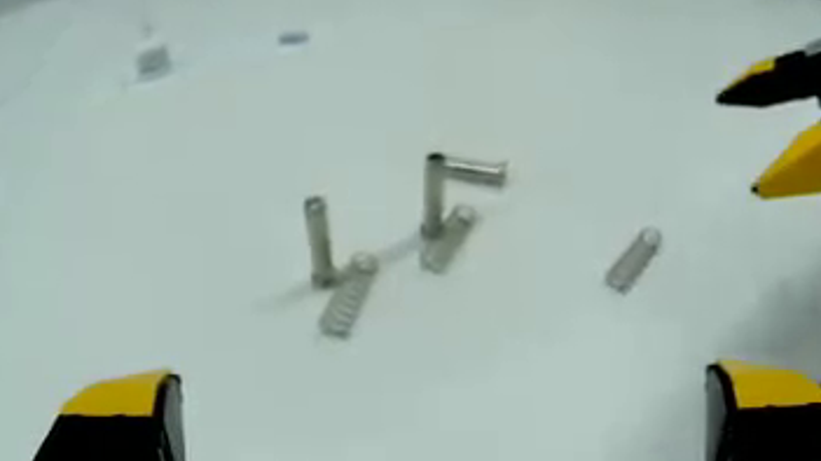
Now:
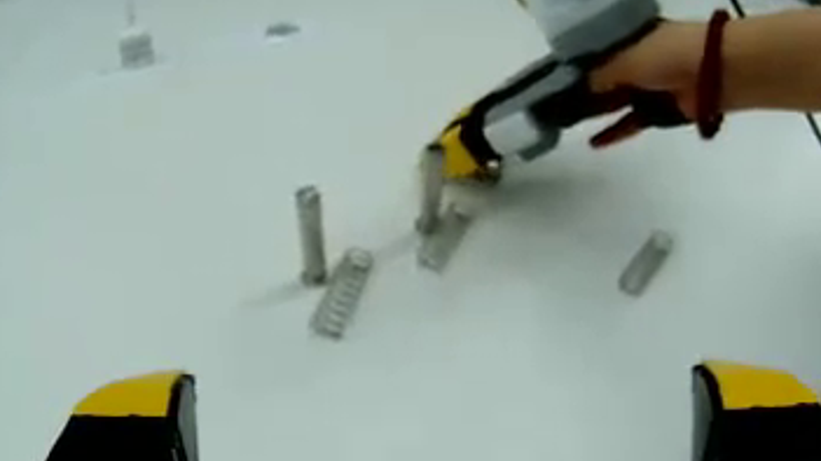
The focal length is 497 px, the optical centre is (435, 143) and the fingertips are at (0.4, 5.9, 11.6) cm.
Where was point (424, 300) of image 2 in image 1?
[427, 301]
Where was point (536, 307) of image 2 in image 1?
[534, 306]
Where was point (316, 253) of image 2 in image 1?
[324, 258]
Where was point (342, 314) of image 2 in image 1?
[348, 315]
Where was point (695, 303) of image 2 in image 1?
[686, 298]
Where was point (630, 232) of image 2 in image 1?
[625, 232]
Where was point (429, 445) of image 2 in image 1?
[427, 437]
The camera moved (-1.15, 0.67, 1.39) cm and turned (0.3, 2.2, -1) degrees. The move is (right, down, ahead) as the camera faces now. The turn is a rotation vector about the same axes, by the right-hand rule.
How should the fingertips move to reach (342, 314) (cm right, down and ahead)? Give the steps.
Same point in image 1: (348, 315)
Lens distortion: small
Without the rotation = (348, 315) rotated by (-0.3, -2.2, 1) degrees = (325, 318)
Disparity in x = 325 − 342 = -17 px
Pixels from centre = 325 − 435 = -110 px
Depth = (focal length × move right − pixels from centre × move ahead) ÷ disparity = (497 × (-1.15) − (-110) × 1.39) ÷ (-17) = (-571.55 − (-152.9)) ÷ (-17) = -418.65 ÷ (-17) = 24.6 cm
Right of the camera ≈ -4.9 cm
Down from the camera ≈ 8.9 cm
From the fingertips = (right, down, depth) − fingertips = (-4.9, 8.9, 24.6) − (0.4, 5.9, 11.6) = (-5.3, 3.0, 13.0) cm
Is that point where the fingertips would close? no
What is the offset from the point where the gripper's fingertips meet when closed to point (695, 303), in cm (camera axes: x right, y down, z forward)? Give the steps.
Same point in image 1: (686, 298)
Lens distortion: too large to triangulate
Depth ≈ 25.5 cm
Right of the camera ≈ 15.5 cm
Down from the camera ≈ 9.5 cm
From the fingertips = (right, down, depth) − fingertips = (15.5, 9.5, 25.5) − (0.4, 5.9, 11.6) = (15.1, 3.6, 13.9) cm
Is that point where the fingertips would close? no
